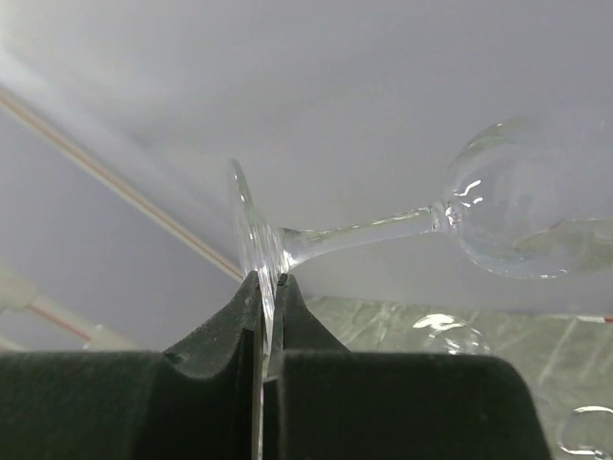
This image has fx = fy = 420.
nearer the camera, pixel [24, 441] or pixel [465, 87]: pixel [24, 441]
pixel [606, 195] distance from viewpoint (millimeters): 410
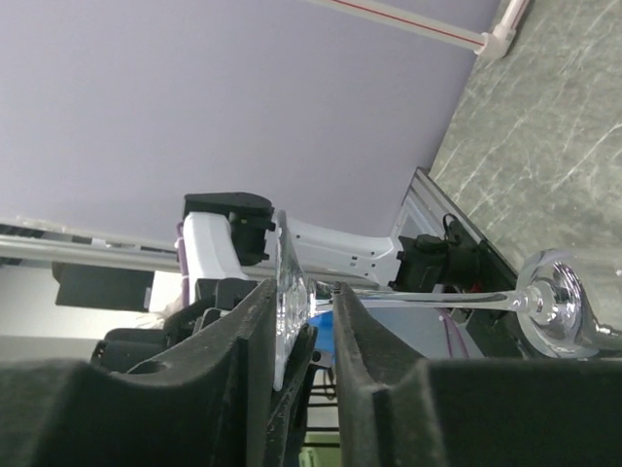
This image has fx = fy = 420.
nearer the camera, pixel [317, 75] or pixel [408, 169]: pixel [317, 75]
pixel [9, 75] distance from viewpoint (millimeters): 732
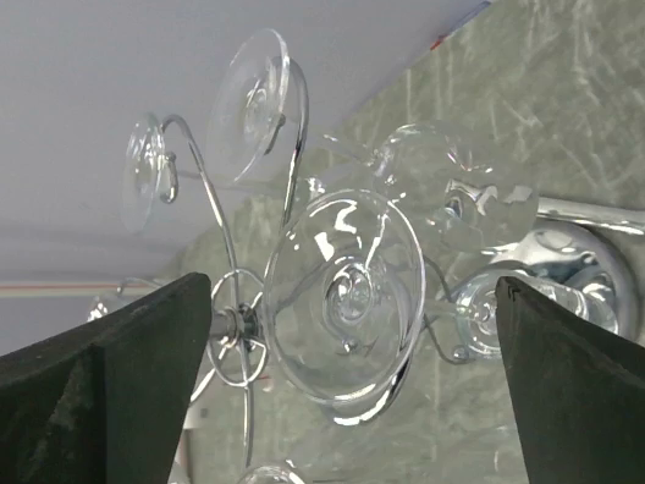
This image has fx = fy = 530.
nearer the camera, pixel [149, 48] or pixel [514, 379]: pixel [514, 379]
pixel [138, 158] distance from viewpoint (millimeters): 306
